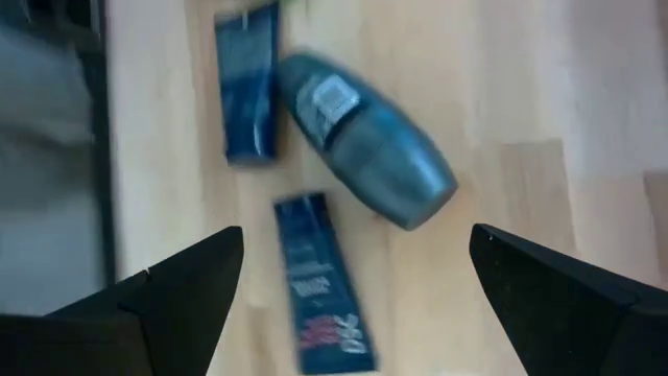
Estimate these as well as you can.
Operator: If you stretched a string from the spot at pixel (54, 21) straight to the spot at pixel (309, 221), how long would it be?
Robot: ~20.1 centimetres
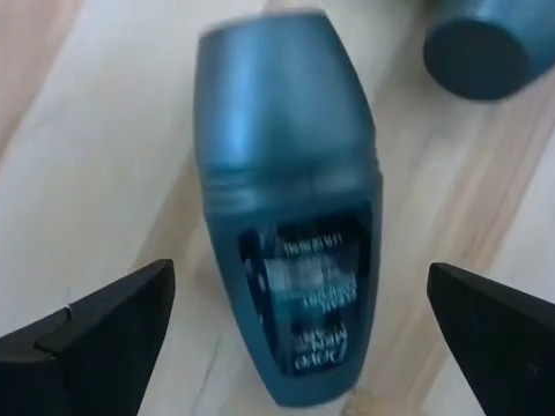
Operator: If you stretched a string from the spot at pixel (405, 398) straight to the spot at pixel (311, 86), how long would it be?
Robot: ~12.9 centimetres
